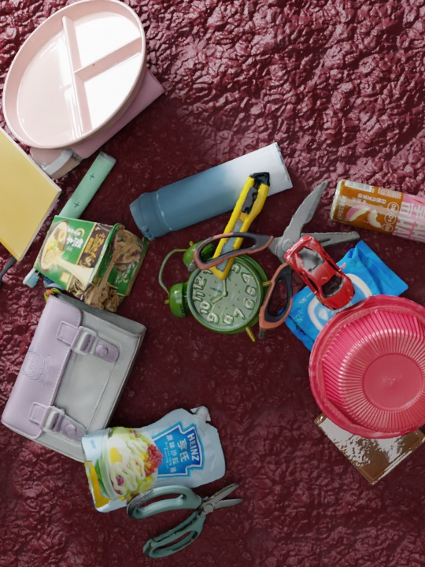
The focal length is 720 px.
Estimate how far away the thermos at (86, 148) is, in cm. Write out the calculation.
Edge pixels: (40, 166), (161, 84)
Physical size across the view ≈ 19.9 cm
Apparent size = sqrt((161 - 40)^2 + (166 - 84)^2) = 146 px
Distance = focal length * physical size / apparent size = 720 * 19.9 / 146 = 98.1 cm
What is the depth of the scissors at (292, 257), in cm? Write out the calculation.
Edge pixels: (193, 254), (325, 189)
Physical size across the view ≈ 19.0 cm
Apparent size = sqrt((325 - 193)^2 + (254 - 189)^2) = 147 px
Distance = focal length * physical size / apparent size = 720 * 19.0 / 147 = 93.1 cm
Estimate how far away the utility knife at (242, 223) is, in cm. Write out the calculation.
Edge pixels: (264, 172), (216, 276)
Physical size across the view ≈ 14.9 cm
Apparent size = sqrt((264 - 216)^2 + (276 - 172)^2) = 115 px
Distance = focal length * physical size / apparent size = 720 * 14.9 / 115 = 93.3 cm
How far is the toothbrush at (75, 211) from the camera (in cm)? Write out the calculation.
Edge pixels: (109, 155), (24, 284)
Physical size across the view ≈ 22.0 cm
Apparent size = sqrt((109 - 24)^2 + (284 - 155)^2) = 154 px
Distance = focal length * physical size / apparent size = 720 * 22.0 / 154 = 102.9 cm
